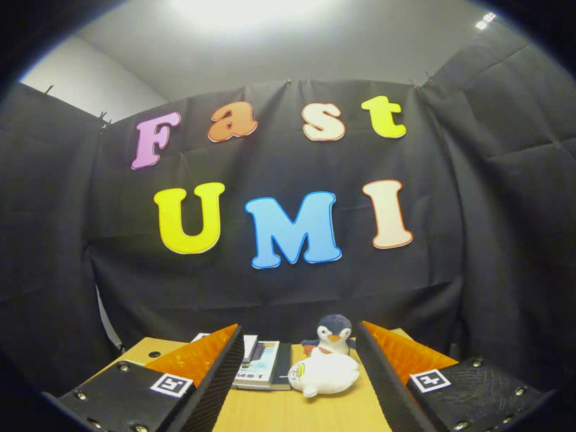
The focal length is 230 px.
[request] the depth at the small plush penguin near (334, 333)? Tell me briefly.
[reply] Looks like 0.556 m.
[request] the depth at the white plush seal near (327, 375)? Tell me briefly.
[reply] Looks like 0.432 m.
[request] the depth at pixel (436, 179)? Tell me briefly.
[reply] Looks like 0.825 m.
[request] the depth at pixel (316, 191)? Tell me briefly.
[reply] Looks like 0.902 m.
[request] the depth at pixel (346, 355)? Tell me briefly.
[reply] Looks like 0.500 m.
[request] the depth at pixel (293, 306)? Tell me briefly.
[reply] Looks like 0.863 m.
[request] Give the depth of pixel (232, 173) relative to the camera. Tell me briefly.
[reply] It's roughly 0.929 m from the lens.
